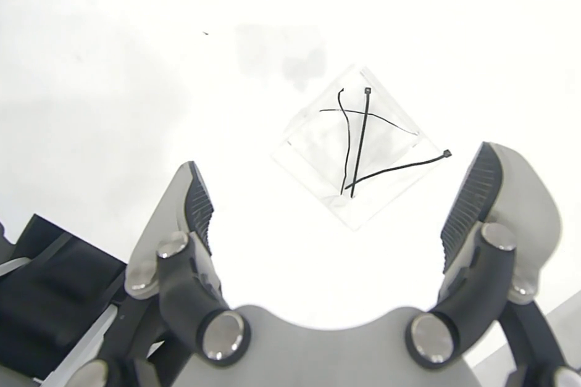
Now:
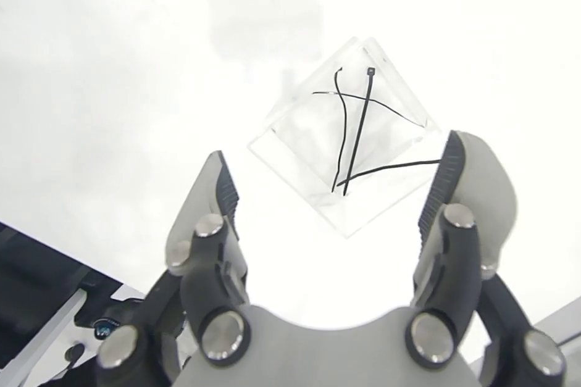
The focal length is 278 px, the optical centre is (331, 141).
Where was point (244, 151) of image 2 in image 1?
[269, 161]
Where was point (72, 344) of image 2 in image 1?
hidden
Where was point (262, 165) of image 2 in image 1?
[280, 173]
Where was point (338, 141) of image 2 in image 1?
[344, 150]
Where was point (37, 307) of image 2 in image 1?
[74, 321]
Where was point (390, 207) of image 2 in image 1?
[393, 207]
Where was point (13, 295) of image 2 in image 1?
[53, 310]
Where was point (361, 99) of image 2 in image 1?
[361, 113]
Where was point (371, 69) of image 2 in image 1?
[368, 89]
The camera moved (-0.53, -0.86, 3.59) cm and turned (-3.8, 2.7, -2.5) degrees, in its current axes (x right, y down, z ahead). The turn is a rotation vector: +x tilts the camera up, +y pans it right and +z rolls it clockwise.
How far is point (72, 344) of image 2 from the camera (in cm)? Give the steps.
Same point in image 1: hidden, so can't triangulate
Depth: about 111.0 cm
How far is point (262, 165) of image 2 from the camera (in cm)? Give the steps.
Same point in image 1: (280, 173)
Lens distortion: small
Corrected for the turn = (280, 173) rotated by (3.8, -2.7, 2.5) degrees = (266, 152)
Parallax in y = 152 - 165 = -13 px
Pixels from centre = 152 - 141 = 11 px
Depth = (focal length * move down - pixels from centre * move ahead) / parallax = (278 * (-0.86) - 11 * 3.59) / (-13) = (-239.08 - 39.49) / (-13) = -278.57 / (-13) = 21.4 cm
